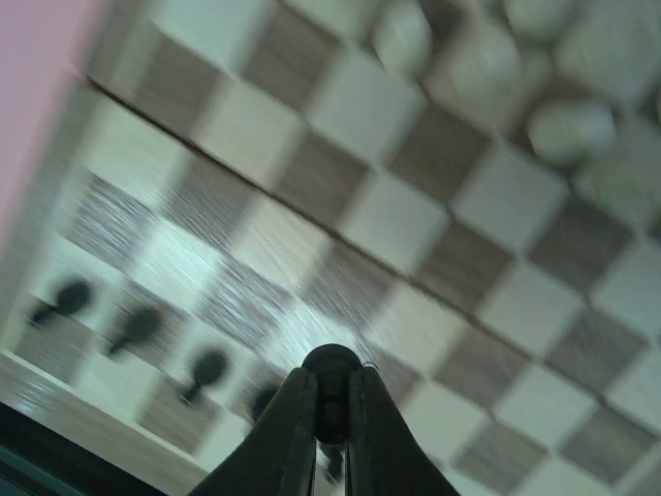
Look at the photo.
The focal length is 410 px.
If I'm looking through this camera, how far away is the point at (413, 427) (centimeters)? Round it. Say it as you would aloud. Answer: seventeen centimetres
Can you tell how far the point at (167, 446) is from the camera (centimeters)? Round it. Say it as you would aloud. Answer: eighteen centimetres
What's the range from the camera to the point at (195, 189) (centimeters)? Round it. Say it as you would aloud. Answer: fifteen centimetres
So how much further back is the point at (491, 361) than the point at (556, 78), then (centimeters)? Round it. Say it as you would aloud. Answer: two centimetres
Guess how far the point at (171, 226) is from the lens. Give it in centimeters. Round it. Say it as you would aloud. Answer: fifteen centimetres
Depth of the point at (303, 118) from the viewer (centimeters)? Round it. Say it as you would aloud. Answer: fourteen centimetres
